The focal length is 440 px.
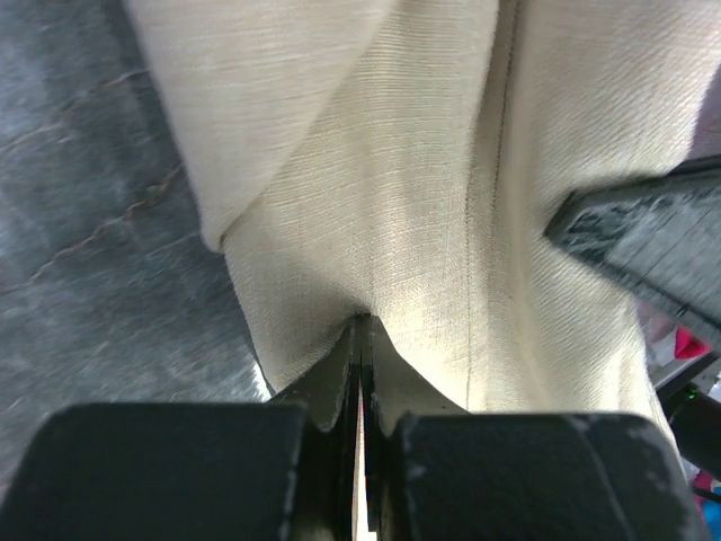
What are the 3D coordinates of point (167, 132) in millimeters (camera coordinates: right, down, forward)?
(-45, -32, 100)

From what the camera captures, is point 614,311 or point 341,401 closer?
point 341,401

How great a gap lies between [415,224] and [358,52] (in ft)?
0.165

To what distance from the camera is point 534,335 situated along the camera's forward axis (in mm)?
125

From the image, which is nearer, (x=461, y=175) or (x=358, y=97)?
(x=358, y=97)

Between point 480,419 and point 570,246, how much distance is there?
0.077 meters

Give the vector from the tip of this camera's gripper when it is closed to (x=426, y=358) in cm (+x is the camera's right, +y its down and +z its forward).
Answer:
(2.3, 1.2, 0.6)

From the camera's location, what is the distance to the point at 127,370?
0.384ft

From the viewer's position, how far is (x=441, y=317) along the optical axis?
15.0cm

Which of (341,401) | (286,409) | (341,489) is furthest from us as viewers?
(341,401)

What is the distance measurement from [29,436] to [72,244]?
2.07 inches

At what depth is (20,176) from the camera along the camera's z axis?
3.47 inches

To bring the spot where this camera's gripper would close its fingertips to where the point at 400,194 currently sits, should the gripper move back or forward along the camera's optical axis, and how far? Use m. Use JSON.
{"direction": "back", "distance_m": 0.021}

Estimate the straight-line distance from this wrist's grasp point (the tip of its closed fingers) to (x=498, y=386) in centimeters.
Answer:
6.0

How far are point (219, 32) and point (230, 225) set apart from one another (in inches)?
1.71

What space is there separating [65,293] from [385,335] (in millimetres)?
81

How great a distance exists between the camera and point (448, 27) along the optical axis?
111mm

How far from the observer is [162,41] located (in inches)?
3.46

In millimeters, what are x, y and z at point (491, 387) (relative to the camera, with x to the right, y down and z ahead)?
(48, 44, 171)

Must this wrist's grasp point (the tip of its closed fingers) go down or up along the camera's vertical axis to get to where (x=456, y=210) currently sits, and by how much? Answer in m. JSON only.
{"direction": "up", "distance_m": 0.038}

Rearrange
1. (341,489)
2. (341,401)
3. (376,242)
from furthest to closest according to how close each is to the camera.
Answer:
1. (376,242)
2. (341,401)
3. (341,489)

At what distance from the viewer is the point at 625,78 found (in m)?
0.086

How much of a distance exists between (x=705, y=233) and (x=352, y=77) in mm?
86

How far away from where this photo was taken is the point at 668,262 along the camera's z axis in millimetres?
93

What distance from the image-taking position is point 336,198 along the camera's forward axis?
11.9cm

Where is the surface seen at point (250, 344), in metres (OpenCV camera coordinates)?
(-0.036, 0.022, 0.136)
